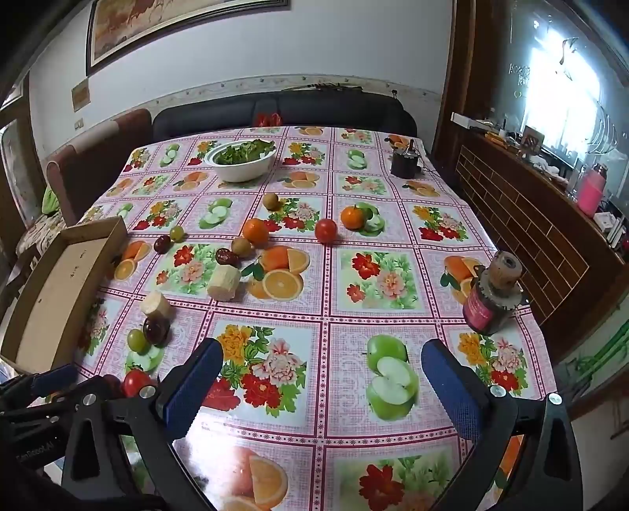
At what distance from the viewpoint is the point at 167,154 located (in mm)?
456

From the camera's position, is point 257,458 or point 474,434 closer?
point 474,434

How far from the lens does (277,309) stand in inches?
8.79

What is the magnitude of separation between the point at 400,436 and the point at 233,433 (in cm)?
12.9

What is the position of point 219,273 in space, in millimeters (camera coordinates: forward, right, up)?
(223, -100, -3)

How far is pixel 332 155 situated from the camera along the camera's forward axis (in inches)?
16.14

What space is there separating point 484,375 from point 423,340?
74mm

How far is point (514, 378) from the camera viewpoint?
0.17 meters

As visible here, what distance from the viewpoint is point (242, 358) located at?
19.2 cm

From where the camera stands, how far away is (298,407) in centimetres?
16.7

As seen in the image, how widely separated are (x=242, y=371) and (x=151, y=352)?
10.2 centimetres

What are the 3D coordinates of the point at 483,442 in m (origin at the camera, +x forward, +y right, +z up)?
(0.041, 0.044, -0.046)

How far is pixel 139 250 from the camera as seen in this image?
272mm

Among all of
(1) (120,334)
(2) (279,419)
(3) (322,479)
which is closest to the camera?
(3) (322,479)

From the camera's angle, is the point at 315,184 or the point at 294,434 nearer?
the point at 294,434

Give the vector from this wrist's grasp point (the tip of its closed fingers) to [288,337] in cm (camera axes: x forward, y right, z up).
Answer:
(7.7, -3.0, -2.2)

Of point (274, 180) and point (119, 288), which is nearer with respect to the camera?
point (119, 288)

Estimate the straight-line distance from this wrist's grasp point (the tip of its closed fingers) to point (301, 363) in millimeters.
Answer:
75

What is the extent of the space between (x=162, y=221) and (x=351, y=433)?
365 millimetres

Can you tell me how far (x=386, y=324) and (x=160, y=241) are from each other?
28.7 centimetres

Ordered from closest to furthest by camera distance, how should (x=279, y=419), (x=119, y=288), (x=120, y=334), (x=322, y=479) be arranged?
1. (x=322, y=479)
2. (x=279, y=419)
3. (x=120, y=334)
4. (x=119, y=288)

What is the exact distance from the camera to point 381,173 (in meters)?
0.37

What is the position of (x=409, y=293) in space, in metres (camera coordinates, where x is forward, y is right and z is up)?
(0.233, 0.088, -0.023)

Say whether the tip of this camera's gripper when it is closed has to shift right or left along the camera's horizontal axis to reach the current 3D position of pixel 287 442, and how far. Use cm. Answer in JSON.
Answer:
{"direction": "left", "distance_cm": 2.6}

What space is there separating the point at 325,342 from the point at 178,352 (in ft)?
0.46

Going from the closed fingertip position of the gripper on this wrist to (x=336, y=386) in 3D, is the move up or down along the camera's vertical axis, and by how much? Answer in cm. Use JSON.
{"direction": "down", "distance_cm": 5.6}

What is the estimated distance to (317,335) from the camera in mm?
207
